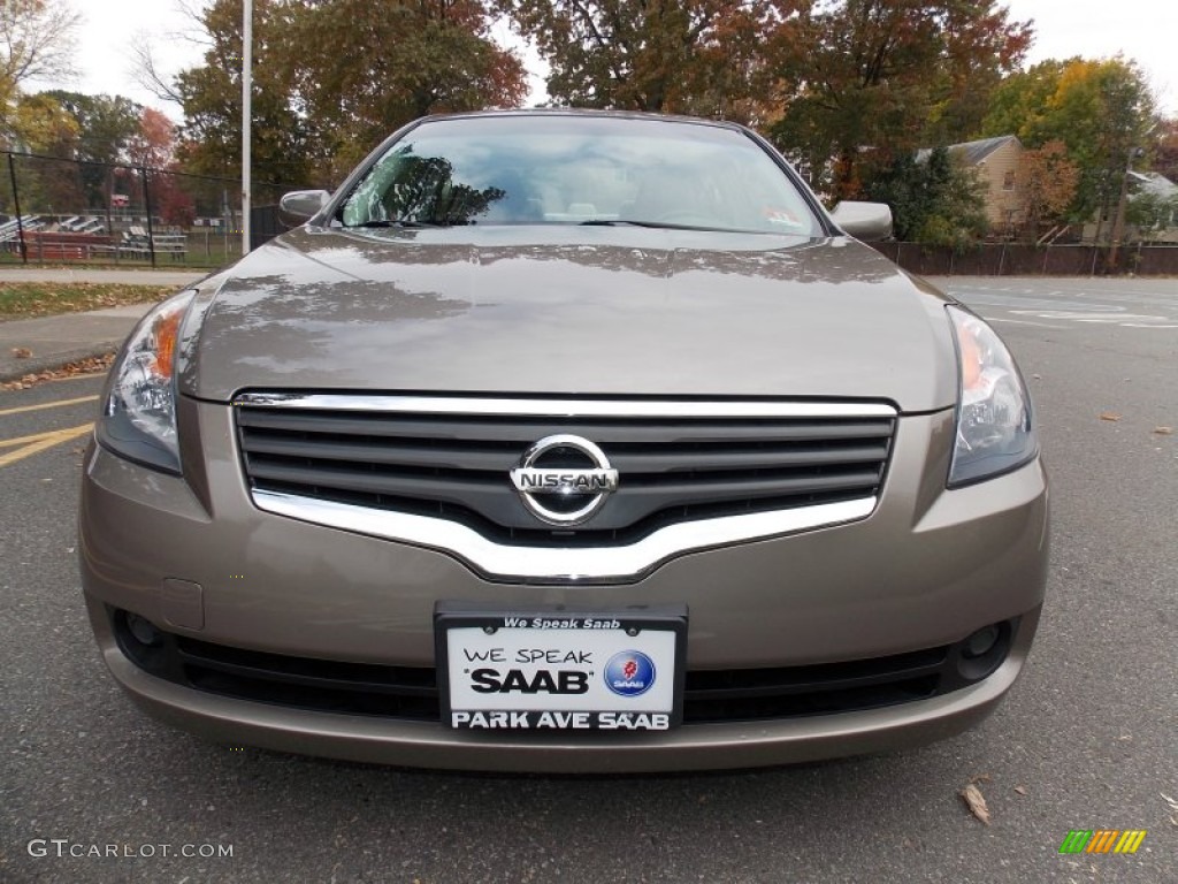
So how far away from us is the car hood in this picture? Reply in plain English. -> In camera coordinates, the car hood has a depth of 1.76 meters.
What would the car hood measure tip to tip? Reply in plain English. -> The longest measurement of the car hood is around 1.20 meters.
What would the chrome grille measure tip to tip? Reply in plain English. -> Measured along its longest side, the chrome grille is about 0.93 meters.
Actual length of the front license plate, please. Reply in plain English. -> The object referred to as the front license plate is roughly 0.34 meters long.
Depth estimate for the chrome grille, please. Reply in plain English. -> The depth of the chrome grille is 1.60 meters.
